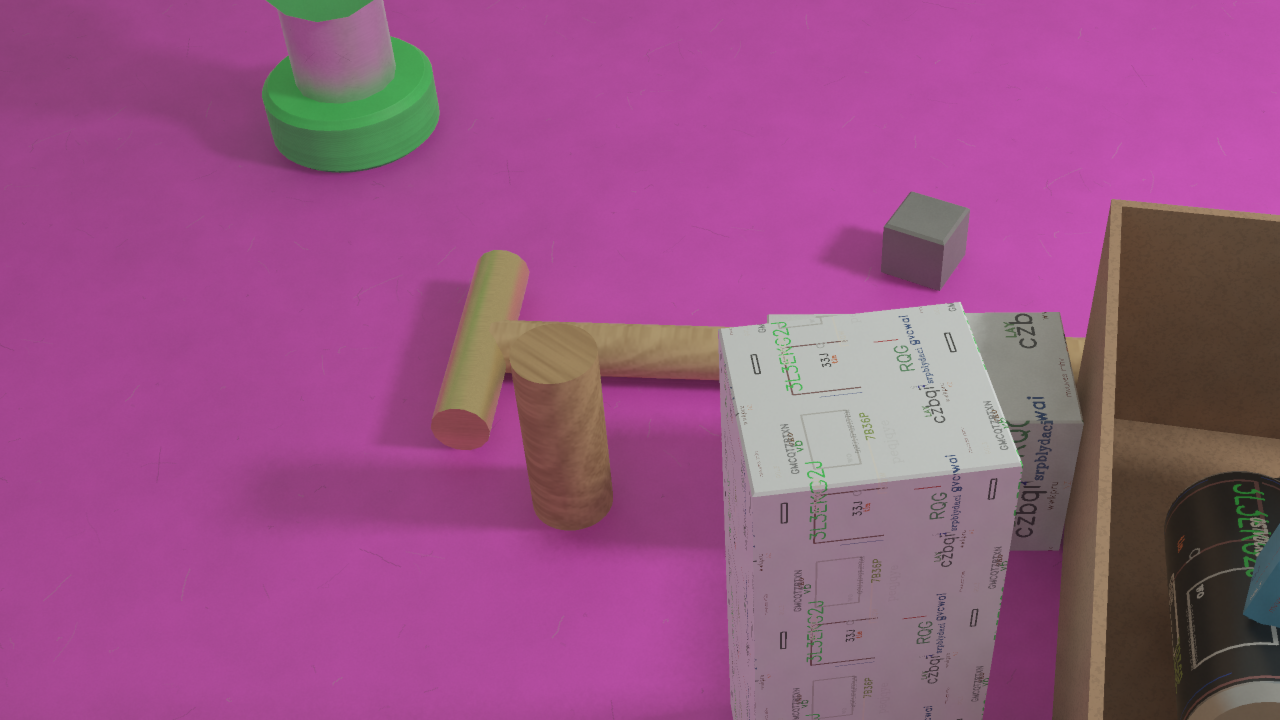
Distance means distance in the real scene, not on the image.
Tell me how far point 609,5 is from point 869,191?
0.811ft

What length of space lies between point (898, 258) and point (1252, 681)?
1.074 ft

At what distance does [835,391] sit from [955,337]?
0.042m

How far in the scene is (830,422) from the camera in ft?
1.417

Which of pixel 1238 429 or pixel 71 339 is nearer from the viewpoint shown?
pixel 1238 429

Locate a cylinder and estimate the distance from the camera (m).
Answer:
(563,425), 0.622 m

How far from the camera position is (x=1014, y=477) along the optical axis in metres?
0.420

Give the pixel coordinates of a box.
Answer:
(863, 516)

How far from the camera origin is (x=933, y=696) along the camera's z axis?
0.488 metres

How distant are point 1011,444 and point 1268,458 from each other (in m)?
0.300

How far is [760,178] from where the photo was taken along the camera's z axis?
83.9 cm

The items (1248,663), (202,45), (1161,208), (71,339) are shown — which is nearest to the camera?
(1248,663)

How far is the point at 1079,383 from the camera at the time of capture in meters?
0.671

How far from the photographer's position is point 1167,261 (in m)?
0.626

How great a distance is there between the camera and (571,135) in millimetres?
878

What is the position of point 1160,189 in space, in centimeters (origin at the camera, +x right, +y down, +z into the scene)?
(27.1, -8.9, 81.1)

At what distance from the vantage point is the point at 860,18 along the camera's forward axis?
949 mm

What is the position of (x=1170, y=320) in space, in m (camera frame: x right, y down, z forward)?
(0.220, -0.016, 0.646)
